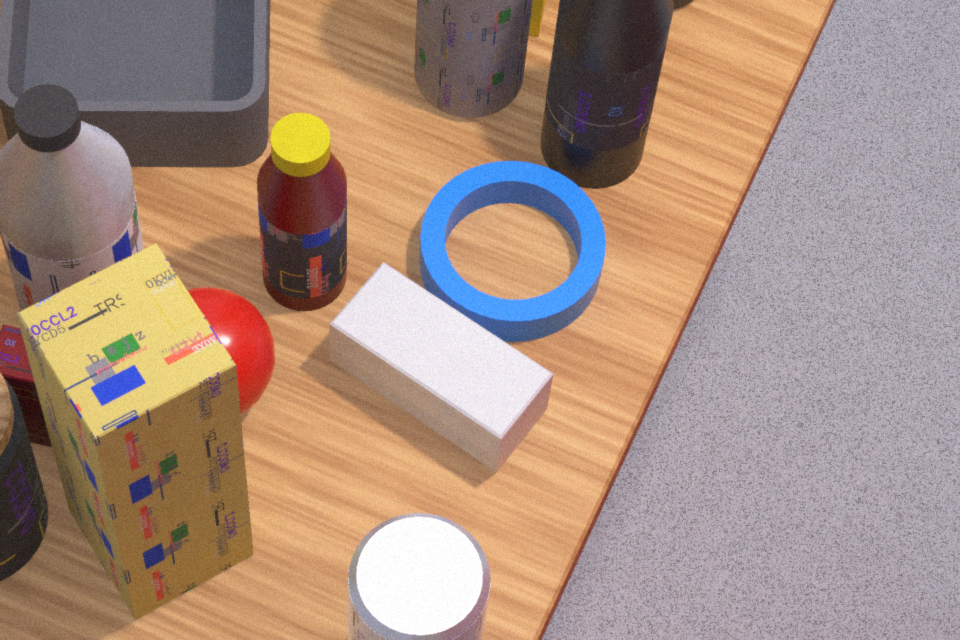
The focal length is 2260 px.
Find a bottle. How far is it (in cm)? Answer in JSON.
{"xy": [63, 197], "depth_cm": 108.7}
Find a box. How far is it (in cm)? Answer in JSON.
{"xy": [143, 427], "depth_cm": 98.4}
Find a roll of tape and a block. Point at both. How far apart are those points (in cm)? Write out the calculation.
Roll of tape: pixel (527, 192), depth ≈ 127.4 cm
Block: pixel (440, 366), depth ≈ 118.5 cm
Difference in the image plane ≈ 10.7 cm
Depth difference = 127.4 − 118.5 = 8.9 cm
Total distance = √(difference in the image plane² + depth difference²) = √(10.7² + 8.9²) = 13.9 cm
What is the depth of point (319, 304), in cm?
124.3
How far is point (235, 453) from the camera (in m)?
1.06
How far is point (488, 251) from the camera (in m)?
1.27
